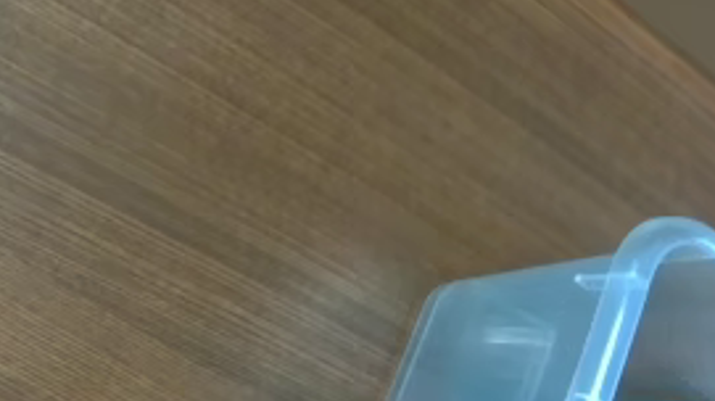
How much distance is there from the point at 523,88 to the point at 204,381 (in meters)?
0.222

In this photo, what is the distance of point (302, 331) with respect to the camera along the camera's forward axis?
38.8 cm

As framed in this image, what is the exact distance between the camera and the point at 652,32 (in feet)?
1.649

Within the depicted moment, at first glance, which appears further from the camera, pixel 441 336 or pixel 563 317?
pixel 441 336

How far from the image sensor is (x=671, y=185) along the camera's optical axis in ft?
1.643

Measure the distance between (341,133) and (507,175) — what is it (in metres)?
0.094

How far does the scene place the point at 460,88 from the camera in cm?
44.2

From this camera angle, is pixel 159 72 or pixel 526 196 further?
pixel 526 196

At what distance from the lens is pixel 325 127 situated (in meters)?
0.404

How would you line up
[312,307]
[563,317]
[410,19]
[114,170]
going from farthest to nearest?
[410,19] → [312,307] → [114,170] → [563,317]

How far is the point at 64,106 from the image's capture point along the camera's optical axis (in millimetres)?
345

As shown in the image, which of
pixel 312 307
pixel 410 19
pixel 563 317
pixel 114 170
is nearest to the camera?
pixel 563 317

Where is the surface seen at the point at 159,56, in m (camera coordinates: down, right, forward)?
(-0.063, -0.087, 0.368)

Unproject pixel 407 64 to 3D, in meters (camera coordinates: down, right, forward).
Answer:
(-0.066, 0.023, 0.429)

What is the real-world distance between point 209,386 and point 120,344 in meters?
0.044

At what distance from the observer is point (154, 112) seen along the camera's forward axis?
0.364 metres

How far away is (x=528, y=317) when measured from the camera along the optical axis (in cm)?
34.3

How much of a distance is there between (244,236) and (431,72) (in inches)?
5.06

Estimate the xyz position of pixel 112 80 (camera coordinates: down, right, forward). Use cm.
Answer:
(-5.2, -10.5, 35.6)

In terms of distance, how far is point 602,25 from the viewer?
489mm

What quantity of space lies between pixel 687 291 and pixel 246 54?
20.1 cm

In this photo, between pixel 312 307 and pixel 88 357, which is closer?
pixel 88 357
